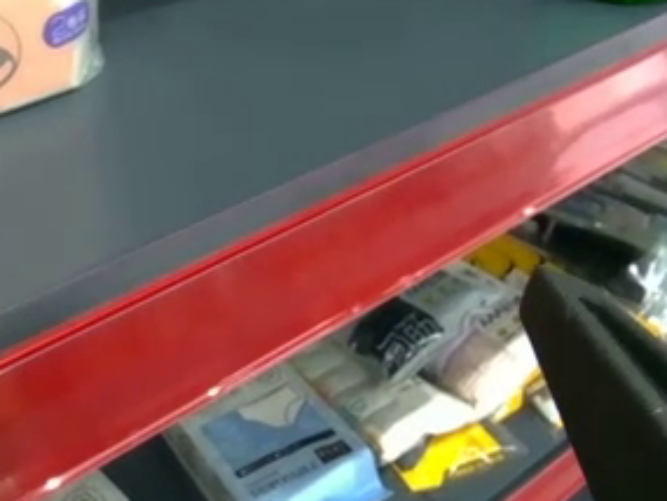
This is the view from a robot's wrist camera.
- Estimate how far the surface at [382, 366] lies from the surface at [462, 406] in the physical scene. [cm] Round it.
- 8 centimetres
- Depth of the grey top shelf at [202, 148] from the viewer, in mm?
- 251 millimetres
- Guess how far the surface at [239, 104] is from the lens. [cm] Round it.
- 28 centimetres
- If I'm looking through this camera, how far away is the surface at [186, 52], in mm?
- 310 millimetres
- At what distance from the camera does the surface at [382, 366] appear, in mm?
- 698 millimetres
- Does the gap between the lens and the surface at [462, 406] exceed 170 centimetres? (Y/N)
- N
